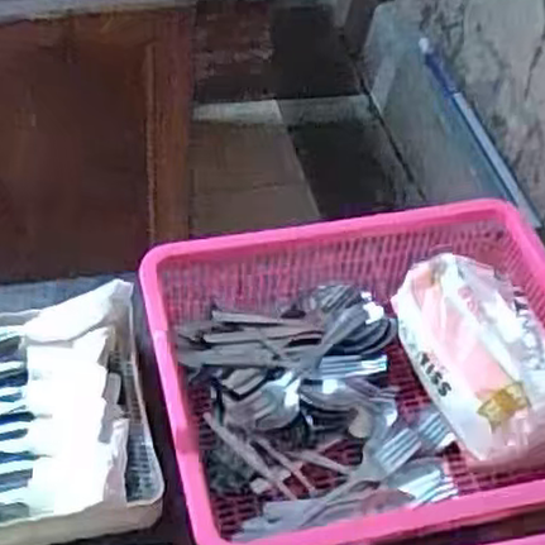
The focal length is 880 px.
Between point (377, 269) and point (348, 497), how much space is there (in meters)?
0.244

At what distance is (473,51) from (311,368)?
131.3 centimetres

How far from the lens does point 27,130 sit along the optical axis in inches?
50.37

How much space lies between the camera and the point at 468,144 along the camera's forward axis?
195.2 centimetres

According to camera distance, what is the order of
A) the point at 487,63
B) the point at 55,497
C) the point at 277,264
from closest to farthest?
1. the point at 55,497
2. the point at 277,264
3. the point at 487,63

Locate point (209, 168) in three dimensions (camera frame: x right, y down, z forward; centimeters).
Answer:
(-16.0, -26.2, 218.7)

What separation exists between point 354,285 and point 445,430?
180 millimetres

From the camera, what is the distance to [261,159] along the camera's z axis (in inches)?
84.79

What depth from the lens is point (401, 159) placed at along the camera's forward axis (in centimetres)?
207.9

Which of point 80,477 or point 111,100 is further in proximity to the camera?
point 111,100

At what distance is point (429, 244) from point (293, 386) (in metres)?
0.215

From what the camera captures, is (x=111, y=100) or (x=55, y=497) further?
(x=111, y=100)

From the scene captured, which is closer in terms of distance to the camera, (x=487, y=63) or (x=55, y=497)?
(x=55, y=497)

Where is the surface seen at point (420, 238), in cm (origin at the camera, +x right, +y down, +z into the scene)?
(15.0, -3.6, 89.7)

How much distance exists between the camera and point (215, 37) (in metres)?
2.169

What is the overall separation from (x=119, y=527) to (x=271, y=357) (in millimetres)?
205

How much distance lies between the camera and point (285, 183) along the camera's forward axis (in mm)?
2173

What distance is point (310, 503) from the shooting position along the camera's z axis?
2.524 ft

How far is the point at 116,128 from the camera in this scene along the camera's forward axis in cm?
128.6

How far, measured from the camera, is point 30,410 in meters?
0.781

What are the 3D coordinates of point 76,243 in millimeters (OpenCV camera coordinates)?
(-325, -49, 1438)

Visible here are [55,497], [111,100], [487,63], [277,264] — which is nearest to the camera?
[55,497]

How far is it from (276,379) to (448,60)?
1.392 metres
